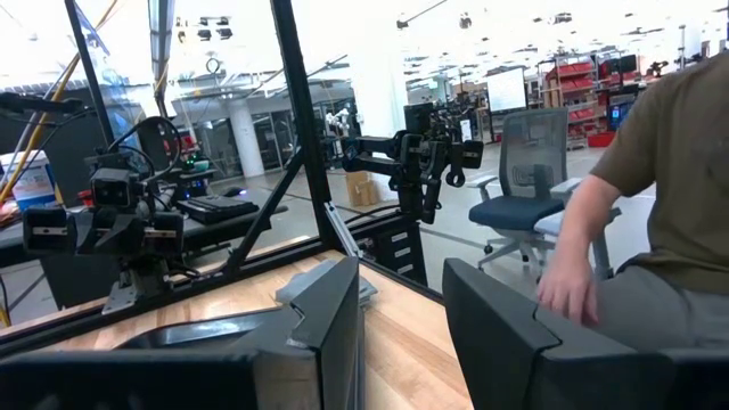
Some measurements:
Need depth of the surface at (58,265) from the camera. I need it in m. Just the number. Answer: 2.115
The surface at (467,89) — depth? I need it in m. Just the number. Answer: 4.680
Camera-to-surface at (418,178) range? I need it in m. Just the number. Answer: 0.855
